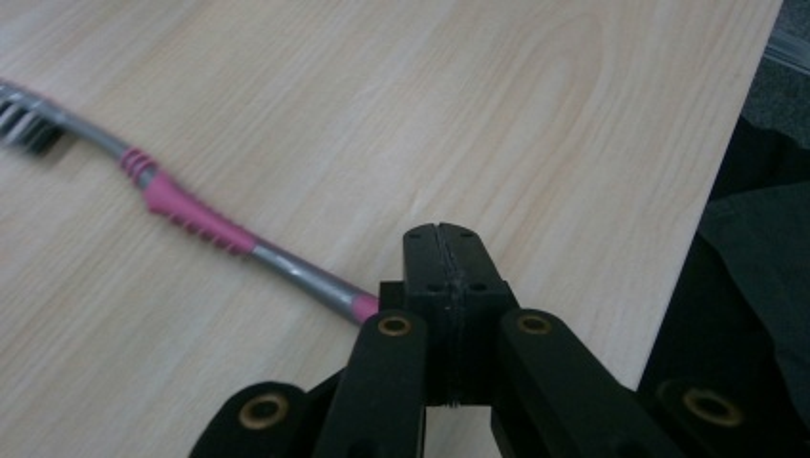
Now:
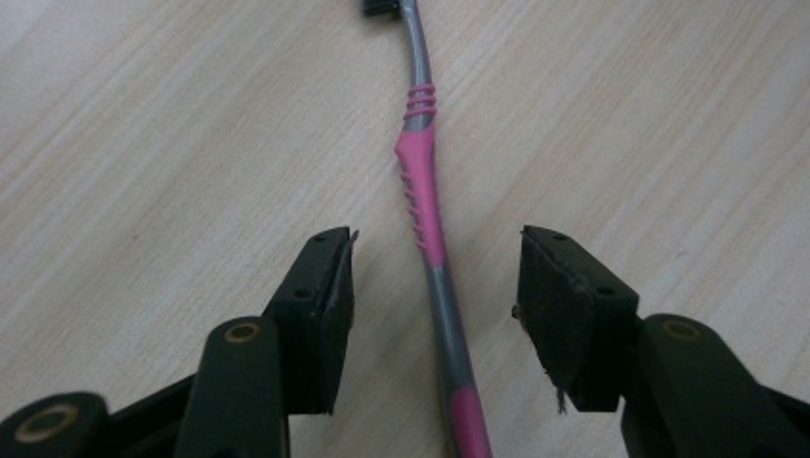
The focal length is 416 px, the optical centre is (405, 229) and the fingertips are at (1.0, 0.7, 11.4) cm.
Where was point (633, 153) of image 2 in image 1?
[417, 163]
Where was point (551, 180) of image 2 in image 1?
[341, 192]
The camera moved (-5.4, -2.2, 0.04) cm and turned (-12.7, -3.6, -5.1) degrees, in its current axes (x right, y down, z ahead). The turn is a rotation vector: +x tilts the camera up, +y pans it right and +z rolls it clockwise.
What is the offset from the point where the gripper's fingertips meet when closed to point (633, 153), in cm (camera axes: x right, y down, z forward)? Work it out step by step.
Same point in image 1: (417, 163)
Lens distortion: small
With the camera's turn undone = (417, 163) rotated by (12.7, 3.6, 5.1) degrees = (455, 66)
Disparity in x = 455 - 633 = -178 px
Pixels from centre = 455 - 405 = 50 px
Depth = (focal length * move right - pixels from centre * move ahead) / disparity = (416 * (-5.4) - 50 * 0.04) / (-178) = (-2246.4 - 2) / (-178) = -2248.4 / (-178) = 12.6 cm
Right of the camera = (x - centre x) * depth / focal length = (633 - 405) * 12.6 / 416 = 6.9 cm
Down from the camera = (y - centre y) * depth / focal length = (153 - 229) * 12.6 / 416 = -2.3 cm
From the fingertips = (right, down, depth) - fingertips = (6.9, -2.3, 12.6) - (1.0, 0.7, 11.4) = (5.9, -3.0, 1.2) cm
Between the fingers? no
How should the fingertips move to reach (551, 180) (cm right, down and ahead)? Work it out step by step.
Same point in image 1: (341, 192)
Lens distortion: small
With the camera's turn undone = (341, 192) rotated by (12.7, 3.6, 5.1) degrees = (373, 92)
Disparity in x = 373 - 551 = -178 px
Pixels from centre = 373 - 405 = -32 px
Depth = (focal length * move right - pixels from centre * move ahead) / disparity = (416 * (-5.4) - (-32) * 0.04) / (-178) = (-2246.4 - (-1.28)) / (-178) = -2245.12 / (-178) = 12.6 cm
Right of the camera = (x - centre x) * depth / focal length = (551 - 405) * 12.6 / 416 = 4.4 cm
Down from the camera = (y - centre y) * depth / focal length = (180 - 229) * 12.6 / 416 = -1.5 cm
From the fingertips = (right, down, depth) - fingertips = (4.4, -1.5, 12.6) - (1.0, 0.7, 11.4) = (3.4, -2.2, 1.2) cm
Between the fingers? no
